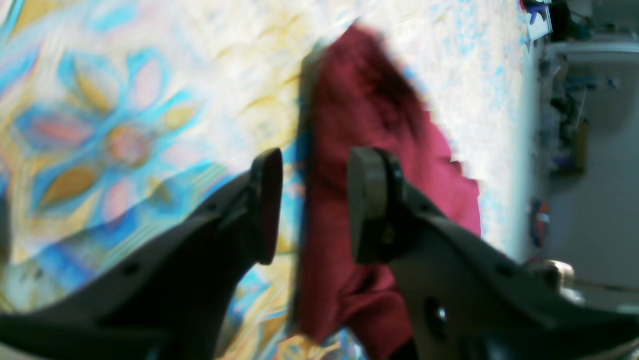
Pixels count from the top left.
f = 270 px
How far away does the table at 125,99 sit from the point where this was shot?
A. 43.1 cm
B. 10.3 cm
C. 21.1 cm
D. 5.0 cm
B.
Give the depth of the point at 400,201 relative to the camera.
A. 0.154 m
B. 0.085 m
B.
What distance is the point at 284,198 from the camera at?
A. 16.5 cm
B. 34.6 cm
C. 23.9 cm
A.
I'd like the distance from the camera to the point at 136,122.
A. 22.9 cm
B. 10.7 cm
B.
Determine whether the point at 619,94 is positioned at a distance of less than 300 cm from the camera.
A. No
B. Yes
B.
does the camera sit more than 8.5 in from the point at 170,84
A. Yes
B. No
B.
